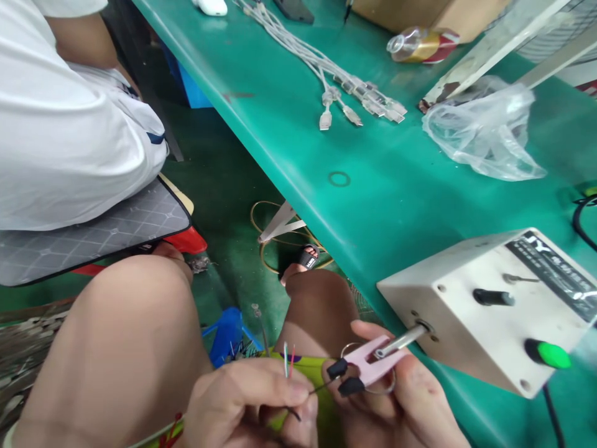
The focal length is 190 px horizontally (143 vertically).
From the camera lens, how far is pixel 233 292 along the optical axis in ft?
2.790

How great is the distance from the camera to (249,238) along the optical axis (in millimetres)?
988

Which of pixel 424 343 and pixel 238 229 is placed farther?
pixel 238 229

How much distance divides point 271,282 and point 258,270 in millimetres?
99

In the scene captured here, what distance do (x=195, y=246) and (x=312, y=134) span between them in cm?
79.1

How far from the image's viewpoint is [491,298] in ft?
0.476

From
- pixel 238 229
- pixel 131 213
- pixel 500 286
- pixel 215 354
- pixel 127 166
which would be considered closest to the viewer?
pixel 500 286

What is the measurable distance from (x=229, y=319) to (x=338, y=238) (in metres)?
0.691

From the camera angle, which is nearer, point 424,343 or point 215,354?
point 424,343

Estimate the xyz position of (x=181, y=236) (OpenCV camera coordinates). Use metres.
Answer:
(-0.445, 0.065, 0.690)

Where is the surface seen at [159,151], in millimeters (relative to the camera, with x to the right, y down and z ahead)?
(-302, -210, 389)

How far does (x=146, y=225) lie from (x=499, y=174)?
654 mm

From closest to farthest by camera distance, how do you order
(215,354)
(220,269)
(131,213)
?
(131,213) < (215,354) < (220,269)

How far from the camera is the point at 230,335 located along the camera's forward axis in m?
0.548

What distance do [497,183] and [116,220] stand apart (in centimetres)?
72.9

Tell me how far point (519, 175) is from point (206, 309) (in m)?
1.034

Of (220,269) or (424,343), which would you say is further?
(220,269)

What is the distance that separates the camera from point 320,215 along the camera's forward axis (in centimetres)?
21.7

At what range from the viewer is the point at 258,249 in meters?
0.970

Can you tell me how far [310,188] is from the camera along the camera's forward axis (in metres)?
0.231

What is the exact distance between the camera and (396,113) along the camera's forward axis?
0.346 meters

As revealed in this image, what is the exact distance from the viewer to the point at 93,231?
1.170 ft

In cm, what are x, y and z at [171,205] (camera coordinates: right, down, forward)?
(-30.2, -5.7, 43.1)
